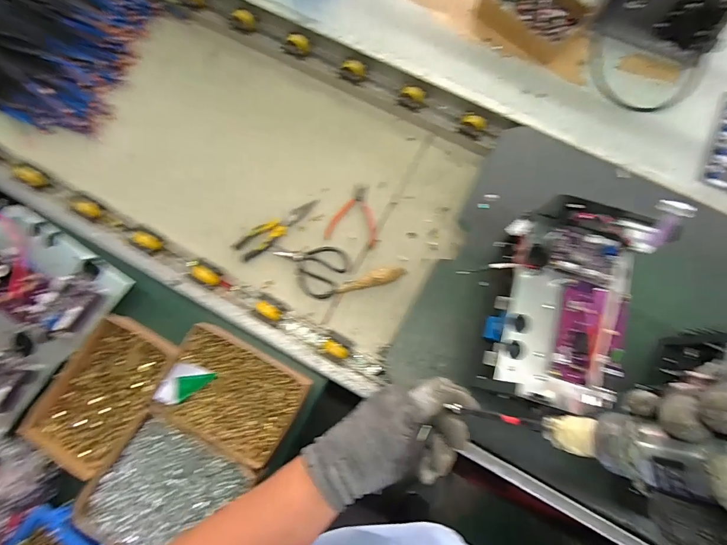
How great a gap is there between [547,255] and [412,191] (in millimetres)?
362

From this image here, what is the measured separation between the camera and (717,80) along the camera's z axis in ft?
2.469

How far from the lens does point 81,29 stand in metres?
0.892

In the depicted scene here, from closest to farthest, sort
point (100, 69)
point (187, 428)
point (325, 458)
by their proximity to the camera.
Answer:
point (325, 458) → point (187, 428) → point (100, 69)

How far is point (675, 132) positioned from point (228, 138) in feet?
3.125

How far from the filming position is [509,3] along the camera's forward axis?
78.4 centimetres

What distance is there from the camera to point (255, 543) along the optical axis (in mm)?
303

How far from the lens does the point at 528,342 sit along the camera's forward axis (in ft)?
1.596

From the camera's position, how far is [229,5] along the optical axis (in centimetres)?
86.2

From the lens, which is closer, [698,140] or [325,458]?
[325,458]

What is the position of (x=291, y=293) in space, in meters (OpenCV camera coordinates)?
(-0.144, 0.042, 0.726)

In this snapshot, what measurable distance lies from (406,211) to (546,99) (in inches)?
15.15

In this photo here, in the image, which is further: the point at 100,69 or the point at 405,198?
the point at 100,69

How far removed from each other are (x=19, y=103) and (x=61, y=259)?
1.736ft

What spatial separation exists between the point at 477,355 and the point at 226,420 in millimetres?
422

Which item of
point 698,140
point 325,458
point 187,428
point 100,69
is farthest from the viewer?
point 100,69

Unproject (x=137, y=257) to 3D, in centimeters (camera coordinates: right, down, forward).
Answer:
(-42.0, -2.7, 67.4)

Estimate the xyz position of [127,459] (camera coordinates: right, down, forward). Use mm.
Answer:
(-362, 286, 554)

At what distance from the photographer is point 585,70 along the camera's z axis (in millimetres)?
759

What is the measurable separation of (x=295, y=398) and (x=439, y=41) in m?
0.801

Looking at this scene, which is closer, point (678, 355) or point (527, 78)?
point (678, 355)

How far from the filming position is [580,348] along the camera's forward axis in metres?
0.476

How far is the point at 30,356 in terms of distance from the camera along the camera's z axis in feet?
1.889
